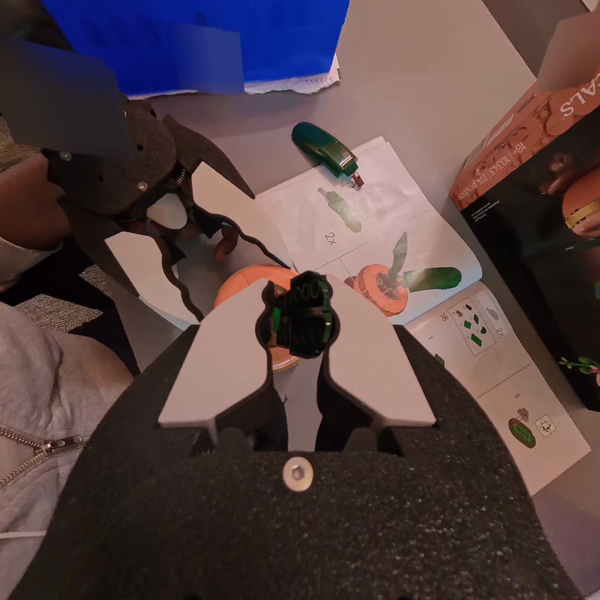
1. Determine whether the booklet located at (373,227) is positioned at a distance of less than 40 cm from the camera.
Yes
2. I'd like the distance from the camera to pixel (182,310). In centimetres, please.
~17 cm
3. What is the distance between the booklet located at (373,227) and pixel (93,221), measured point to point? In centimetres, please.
~24 cm
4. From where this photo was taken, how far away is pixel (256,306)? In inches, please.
~4 in
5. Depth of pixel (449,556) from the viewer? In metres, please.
~0.04 m
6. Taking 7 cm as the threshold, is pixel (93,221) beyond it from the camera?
Yes
